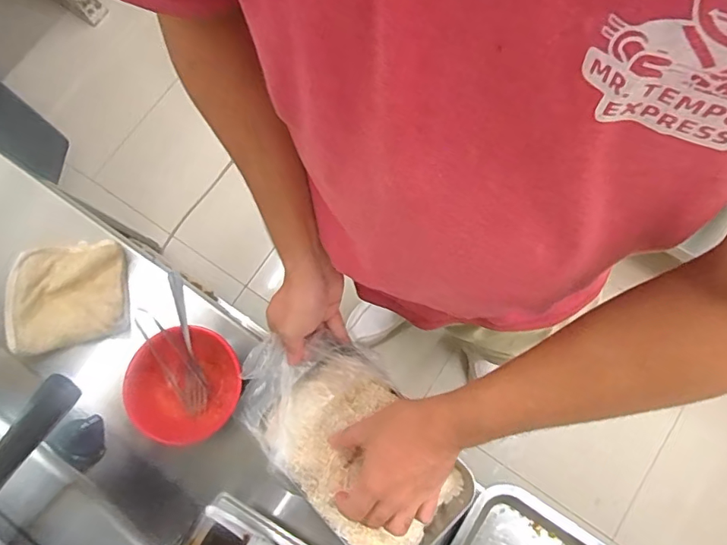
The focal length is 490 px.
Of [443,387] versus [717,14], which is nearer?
[717,14]

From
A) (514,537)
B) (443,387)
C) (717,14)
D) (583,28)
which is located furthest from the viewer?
(443,387)

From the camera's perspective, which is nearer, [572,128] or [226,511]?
[572,128]

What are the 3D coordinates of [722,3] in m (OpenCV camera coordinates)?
(0.102, -0.076, 0.139)

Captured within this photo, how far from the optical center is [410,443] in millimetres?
422

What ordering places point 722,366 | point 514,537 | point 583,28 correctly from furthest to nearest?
point 514,537 → point 722,366 → point 583,28

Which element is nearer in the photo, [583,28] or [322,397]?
[583,28]

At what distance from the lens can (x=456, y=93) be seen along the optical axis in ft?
0.735

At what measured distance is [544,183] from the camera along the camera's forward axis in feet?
0.784

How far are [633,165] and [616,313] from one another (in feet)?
0.510

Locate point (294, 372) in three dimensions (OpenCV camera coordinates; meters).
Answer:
(-0.078, 0.113, 0.555)

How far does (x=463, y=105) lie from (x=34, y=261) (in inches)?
23.46

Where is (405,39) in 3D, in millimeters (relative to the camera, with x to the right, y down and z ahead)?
(18, -100, 211)

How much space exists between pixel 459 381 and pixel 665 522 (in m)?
1.088

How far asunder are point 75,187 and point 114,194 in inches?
4.08

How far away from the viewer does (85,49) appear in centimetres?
157.7

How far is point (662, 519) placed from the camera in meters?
1.798

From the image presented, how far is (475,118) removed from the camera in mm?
230

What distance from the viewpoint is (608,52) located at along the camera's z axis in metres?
0.172

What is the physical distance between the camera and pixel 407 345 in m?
1.457

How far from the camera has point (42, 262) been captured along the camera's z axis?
0.612 metres

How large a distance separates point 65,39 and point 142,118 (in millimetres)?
373

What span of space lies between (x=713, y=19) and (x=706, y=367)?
21.0cm
